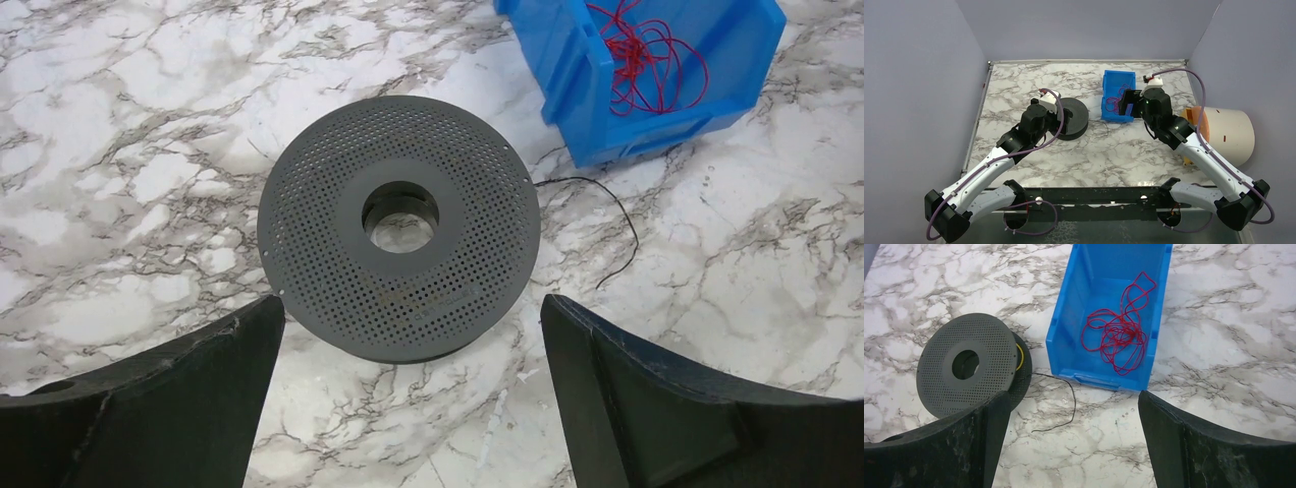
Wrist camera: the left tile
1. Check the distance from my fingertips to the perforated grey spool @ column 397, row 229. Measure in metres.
About 0.234 m.
